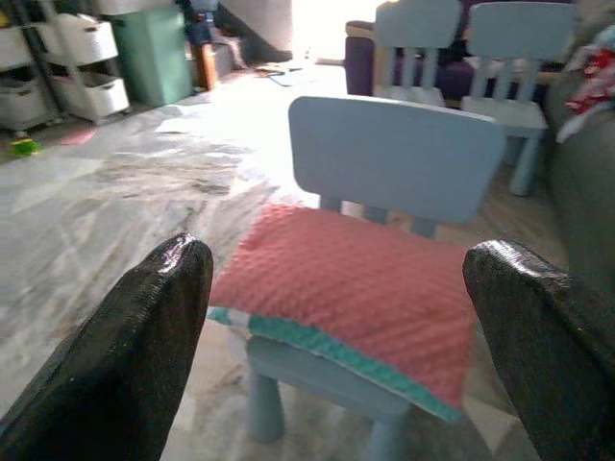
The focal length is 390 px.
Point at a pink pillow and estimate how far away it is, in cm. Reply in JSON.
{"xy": [382, 288], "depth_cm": 57.0}
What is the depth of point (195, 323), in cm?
9.0
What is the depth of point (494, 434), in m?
0.86
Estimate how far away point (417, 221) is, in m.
0.72
